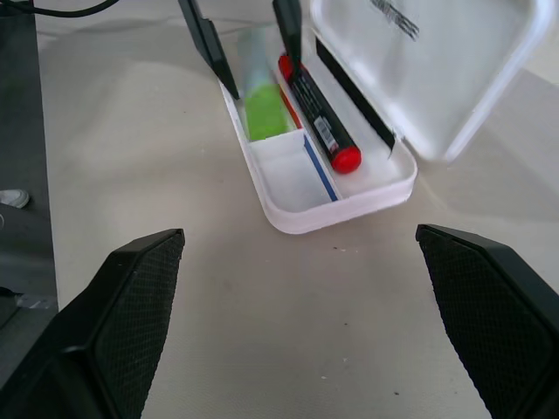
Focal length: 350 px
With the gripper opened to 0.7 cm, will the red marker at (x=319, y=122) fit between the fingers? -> No
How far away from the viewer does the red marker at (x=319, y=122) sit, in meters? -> I'd say 0.229 m.
